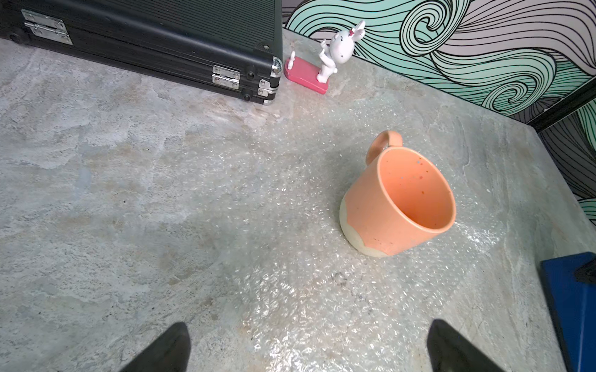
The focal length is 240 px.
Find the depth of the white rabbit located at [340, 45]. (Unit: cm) around 33.6 cm
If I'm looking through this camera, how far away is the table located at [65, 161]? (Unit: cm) around 23.1 cm
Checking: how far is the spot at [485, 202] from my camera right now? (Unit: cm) around 41.5 cm
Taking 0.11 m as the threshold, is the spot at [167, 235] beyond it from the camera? yes
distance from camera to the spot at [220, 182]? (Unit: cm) around 26.7 cm
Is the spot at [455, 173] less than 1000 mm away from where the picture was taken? yes
